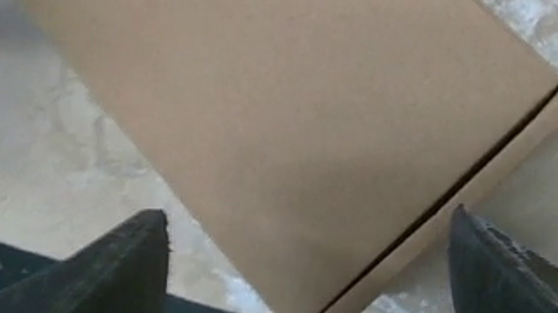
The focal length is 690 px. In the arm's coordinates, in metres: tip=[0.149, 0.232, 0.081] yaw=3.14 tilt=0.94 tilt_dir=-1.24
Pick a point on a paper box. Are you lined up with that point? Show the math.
Paper box: at (266, 11)
Spot straight below the gripper: (343, 214)
Error right in the picture ~ -0.020 m
Error up in the picture ~ 0.051 m
Picture right, in the arm's axes = (cos(yaw), sin(yaw)) = (cos(3.14), sin(3.14)) = (-1.000, 0.002)
Picture up, in the arm's axes = (-sin(yaw), cos(yaw)) = (-0.002, -1.000)
Move = error right * picture right + error up * picture up = -0.020 * (-1.000, 0.002) + 0.051 * (-0.002, -1.000) = (0.020, -0.051) m
Target = tip + move = (0.149, 0.232) + (0.020, -0.051) = (0.169, 0.181) m
Length of the move = sqrt(0.020**2 + (-0.051)**2) = 0.055 m
Lined up (within 0.02 m)? 0.055 >= 0.02, so no
